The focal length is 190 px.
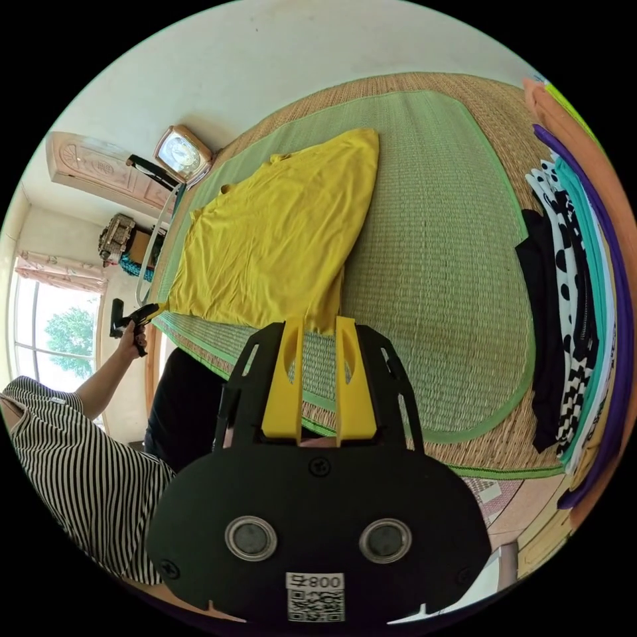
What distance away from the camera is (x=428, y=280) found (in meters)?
0.182

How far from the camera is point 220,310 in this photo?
1.166 ft

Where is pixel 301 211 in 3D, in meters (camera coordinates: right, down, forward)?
(-0.032, -0.186, 0.279)

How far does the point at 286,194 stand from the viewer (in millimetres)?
314

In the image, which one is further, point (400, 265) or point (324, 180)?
point (324, 180)

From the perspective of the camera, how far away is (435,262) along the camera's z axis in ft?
0.590

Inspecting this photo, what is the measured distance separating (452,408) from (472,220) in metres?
0.216

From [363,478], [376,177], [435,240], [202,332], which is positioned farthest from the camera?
[202,332]

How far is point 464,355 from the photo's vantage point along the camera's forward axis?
15.1 cm

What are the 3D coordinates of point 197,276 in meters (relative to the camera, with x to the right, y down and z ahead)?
(-0.356, -0.133, 0.459)

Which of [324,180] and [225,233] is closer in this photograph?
[324,180]

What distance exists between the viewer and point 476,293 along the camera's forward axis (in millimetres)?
153

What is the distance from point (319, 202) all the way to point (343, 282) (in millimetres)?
143

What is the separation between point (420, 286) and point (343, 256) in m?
0.101

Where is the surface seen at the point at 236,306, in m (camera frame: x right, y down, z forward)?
(-0.160, -0.030, 0.333)

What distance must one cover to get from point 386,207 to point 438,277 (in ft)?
0.407

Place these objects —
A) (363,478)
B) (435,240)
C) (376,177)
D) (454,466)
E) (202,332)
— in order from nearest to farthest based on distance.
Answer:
(363,478)
(454,466)
(435,240)
(376,177)
(202,332)

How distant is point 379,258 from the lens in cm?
21.5

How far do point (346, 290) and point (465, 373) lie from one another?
16.7 centimetres

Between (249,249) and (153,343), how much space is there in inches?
137.63

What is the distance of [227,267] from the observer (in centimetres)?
37.8

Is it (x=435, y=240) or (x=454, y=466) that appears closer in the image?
(x=454, y=466)

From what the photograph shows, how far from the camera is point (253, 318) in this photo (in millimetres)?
301
